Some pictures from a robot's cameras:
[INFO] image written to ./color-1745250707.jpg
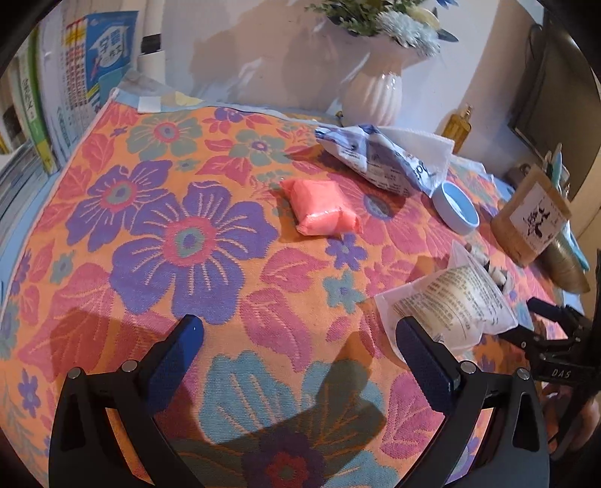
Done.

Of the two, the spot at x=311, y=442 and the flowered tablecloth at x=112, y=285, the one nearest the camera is the spot at x=311, y=442.
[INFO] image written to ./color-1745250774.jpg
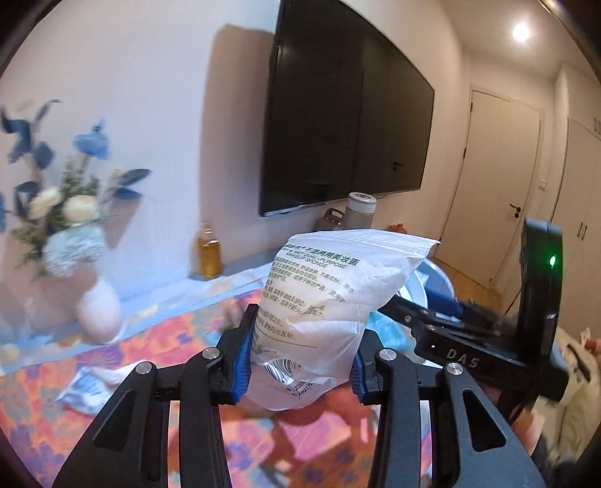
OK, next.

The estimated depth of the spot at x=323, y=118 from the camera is 0.45 metres.
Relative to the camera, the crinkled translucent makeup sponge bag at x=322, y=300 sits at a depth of 0.08 metres.
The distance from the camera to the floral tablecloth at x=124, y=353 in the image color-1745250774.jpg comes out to 0.28 metres.
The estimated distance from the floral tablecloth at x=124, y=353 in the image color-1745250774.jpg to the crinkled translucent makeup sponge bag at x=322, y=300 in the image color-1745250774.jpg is 0.39 metres.
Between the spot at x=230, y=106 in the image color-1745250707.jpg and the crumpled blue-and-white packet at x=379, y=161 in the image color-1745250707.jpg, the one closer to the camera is the crumpled blue-and-white packet at x=379, y=161 in the image color-1745250707.jpg.
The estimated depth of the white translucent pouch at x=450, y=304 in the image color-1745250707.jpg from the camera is 0.11 metres.
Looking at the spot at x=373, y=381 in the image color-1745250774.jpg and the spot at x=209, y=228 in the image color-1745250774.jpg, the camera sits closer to the spot at x=373, y=381 in the image color-1745250774.jpg.
